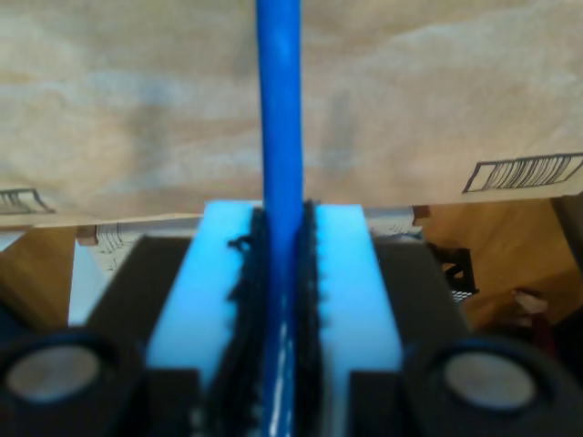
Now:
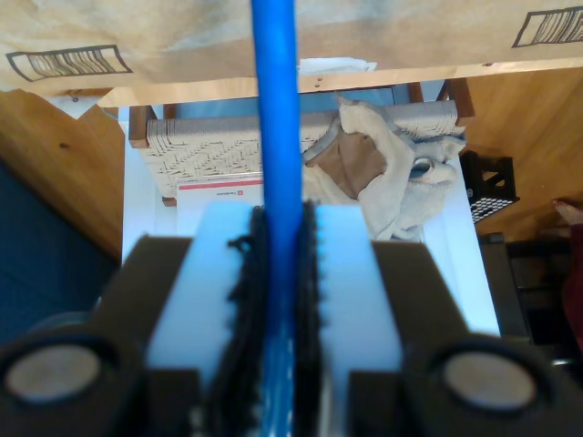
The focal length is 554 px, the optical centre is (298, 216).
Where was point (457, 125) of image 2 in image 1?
[414, 224]
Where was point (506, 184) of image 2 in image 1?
[465, 275]
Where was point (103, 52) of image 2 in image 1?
[20, 195]
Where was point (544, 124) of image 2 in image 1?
[498, 218]
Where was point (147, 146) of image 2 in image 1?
[95, 243]
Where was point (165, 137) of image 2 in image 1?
[115, 234]
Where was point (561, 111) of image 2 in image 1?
[514, 206]
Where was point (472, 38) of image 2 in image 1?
[421, 185]
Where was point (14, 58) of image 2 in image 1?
out of view
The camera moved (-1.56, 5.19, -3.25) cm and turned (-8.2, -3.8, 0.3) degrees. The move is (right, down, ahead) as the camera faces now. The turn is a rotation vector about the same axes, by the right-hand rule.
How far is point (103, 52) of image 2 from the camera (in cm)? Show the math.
Same point in image 1: (20, 195)
Lens distortion: small
Without the rotation = (20, 195) rotated by (8.2, 3.8, -0.3) degrees = (60, 118)
Shift in y = 118 − 52 = 66 px
Pixels from centre = 118 − 216 = -98 px
Depth = (focal length × move down − pixels from centre × move ahead) ÷ shift = (554 × 5.19 − (-98) × (-3.25)) ÷ 66 = (2875.26 − 318.5) ÷ 66 = 2556.76 ÷ 66 = 38.7 cm
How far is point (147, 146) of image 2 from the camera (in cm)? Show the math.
Same point in image 1: (95, 243)
Lens distortion: small
Without the rotation = (95, 243) rotated by (8.2, 3.8, -0.3) degrees = (135, 165)
Shift in y = 165 − 146 = 19 px
Pixels from centre = 165 − 216 = -51 px
Depth = (focal length × move down − pixels from centre × move ahead) ÷ shift = (554 × 5.19 − (-51) × (-3.25)) ÷ 19 = (2875.26 − 165.75) ÷ 19 = 2709.51 ÷ 19 = 142.6 cm
